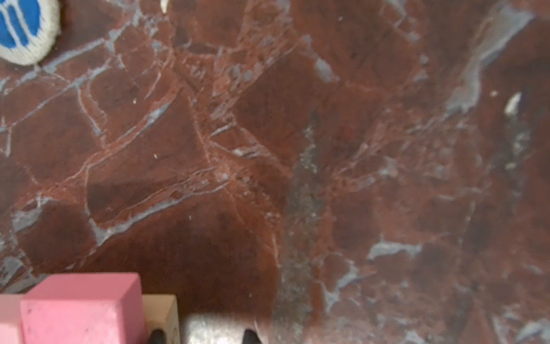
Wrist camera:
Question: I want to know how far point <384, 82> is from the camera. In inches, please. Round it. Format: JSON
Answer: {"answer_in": 4}

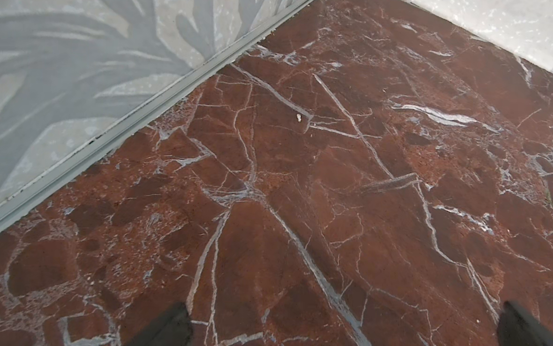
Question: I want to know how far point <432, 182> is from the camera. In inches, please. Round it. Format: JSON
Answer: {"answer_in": 11}

